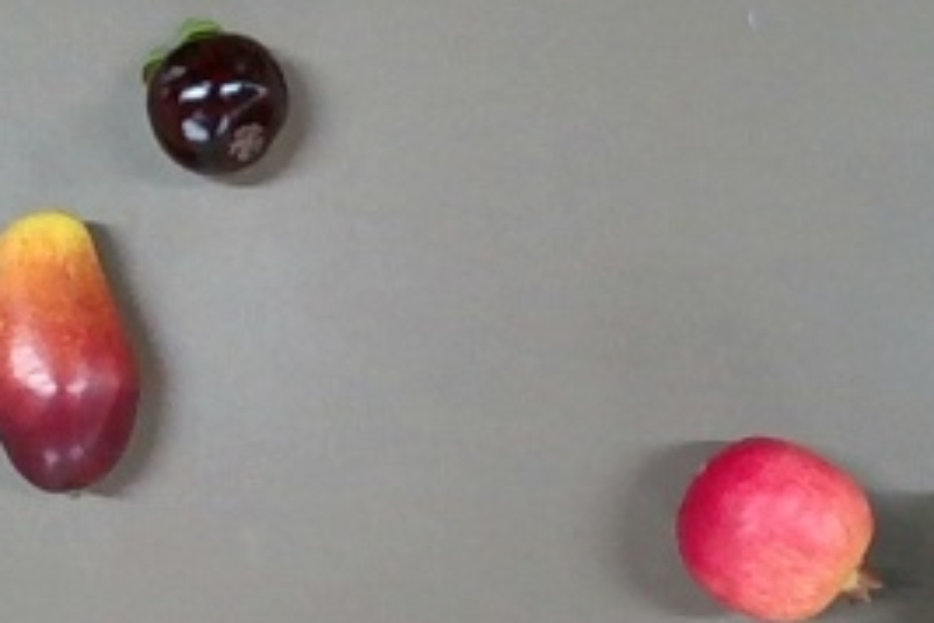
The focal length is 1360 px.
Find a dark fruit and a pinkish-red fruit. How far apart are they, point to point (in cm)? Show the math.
Dark fruit: pixel (215, 85), depth ≈ 56.7 cm
Pinkish-red fruit: pixel (774, 523), depth ≈ 54.4 cm
Difference across the image ≈ 29.2 cm
Depth difference = 56.7 - 54.4 = 2.3 cm
Total distance = √(difference across the image² + depth difference²) = √(29.2² + 2.3²) = 29.3 cm
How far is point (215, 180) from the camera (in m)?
0.618
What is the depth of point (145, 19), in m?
0.614
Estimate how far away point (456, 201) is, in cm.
61.1
